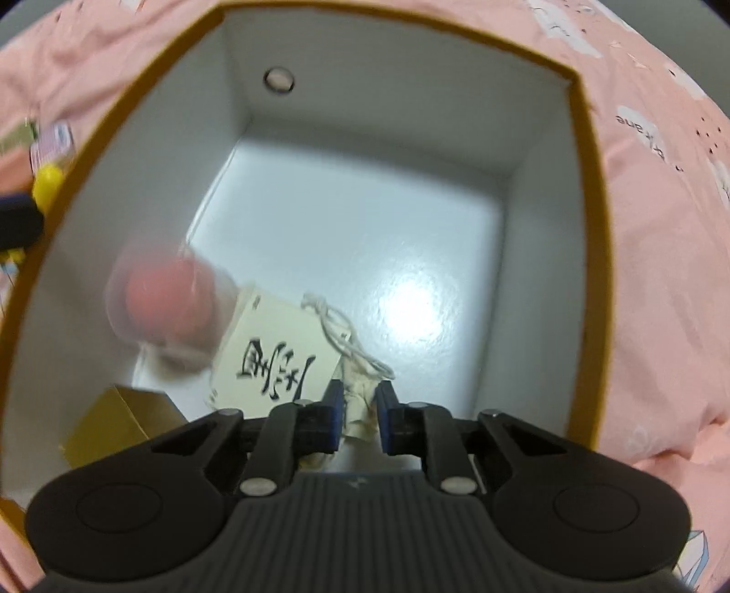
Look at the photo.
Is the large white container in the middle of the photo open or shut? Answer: It is open.
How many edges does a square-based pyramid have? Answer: Eight
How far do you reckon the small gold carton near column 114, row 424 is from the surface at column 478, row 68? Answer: It comes to 10.5 inches.
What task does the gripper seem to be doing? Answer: Moving small items into or out of a box
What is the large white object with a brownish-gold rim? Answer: An open box
